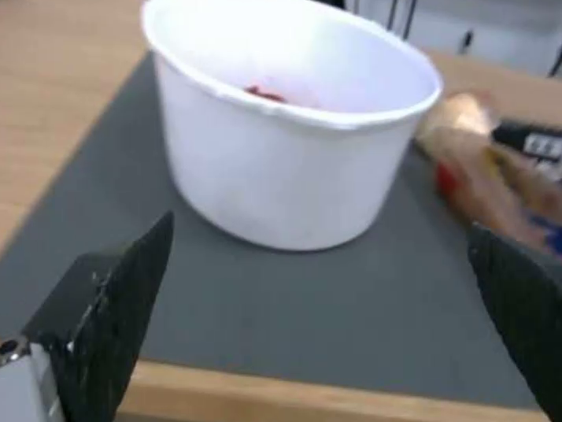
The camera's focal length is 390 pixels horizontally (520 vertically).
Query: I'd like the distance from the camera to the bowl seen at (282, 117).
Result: 8.3 in
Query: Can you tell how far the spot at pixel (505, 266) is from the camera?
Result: 3.9 in
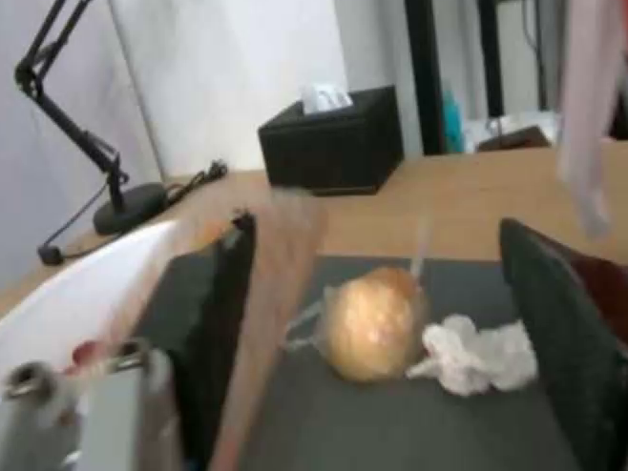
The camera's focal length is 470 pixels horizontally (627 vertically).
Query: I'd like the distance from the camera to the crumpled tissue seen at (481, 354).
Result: 13.2 in
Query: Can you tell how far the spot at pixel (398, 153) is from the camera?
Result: 31.0 in
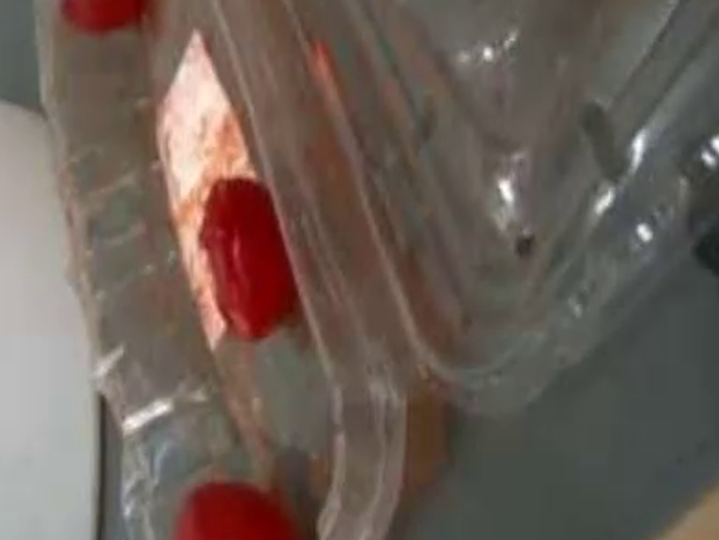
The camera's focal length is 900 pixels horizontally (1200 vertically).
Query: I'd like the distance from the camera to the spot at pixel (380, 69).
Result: 7.1 in
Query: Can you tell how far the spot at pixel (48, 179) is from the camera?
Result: 13.2 in
